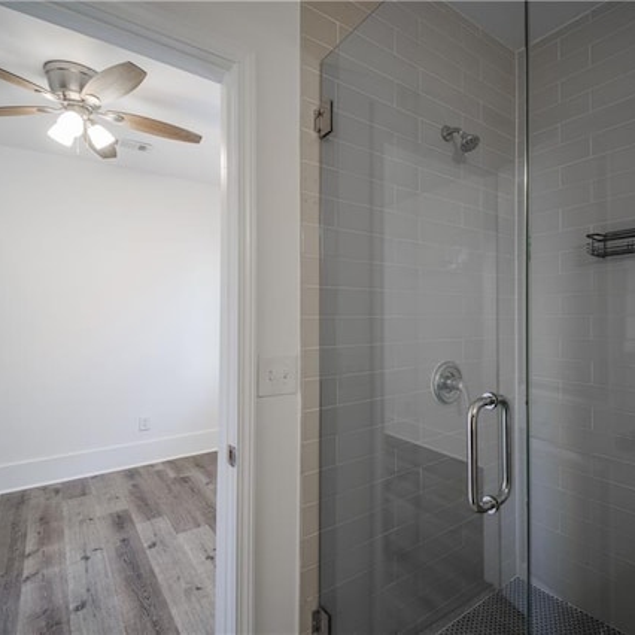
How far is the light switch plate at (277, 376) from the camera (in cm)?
130.8
